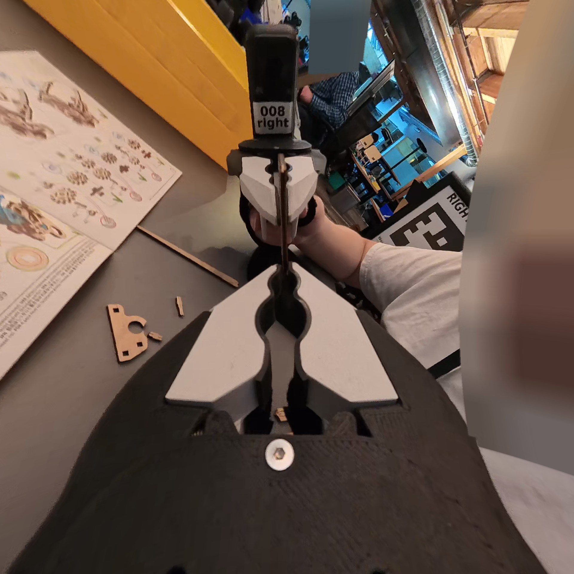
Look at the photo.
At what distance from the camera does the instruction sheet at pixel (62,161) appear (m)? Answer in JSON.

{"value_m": 0.179}

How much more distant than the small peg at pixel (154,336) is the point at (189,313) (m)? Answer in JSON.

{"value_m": 0.033}

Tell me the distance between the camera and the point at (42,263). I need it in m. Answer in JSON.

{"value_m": 0.128}

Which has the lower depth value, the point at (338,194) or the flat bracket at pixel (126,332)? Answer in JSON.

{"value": "flat bracket at pixel (126,332)"}

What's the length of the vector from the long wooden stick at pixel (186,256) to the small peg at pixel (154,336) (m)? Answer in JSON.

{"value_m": 0.084}

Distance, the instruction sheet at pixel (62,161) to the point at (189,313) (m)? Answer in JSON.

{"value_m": 0.145}

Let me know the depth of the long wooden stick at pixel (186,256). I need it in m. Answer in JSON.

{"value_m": 0.223}

